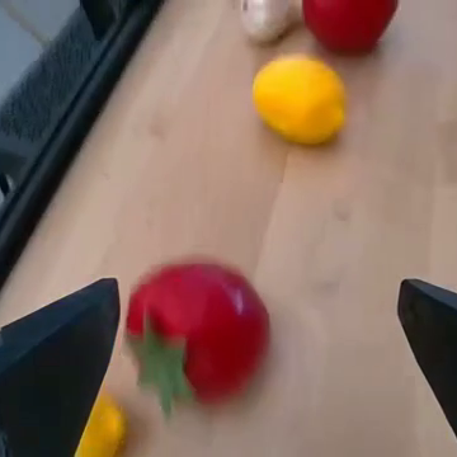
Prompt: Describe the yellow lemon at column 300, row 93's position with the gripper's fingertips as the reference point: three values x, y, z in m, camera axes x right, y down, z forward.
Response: (0.036, -0.105, 0.144)

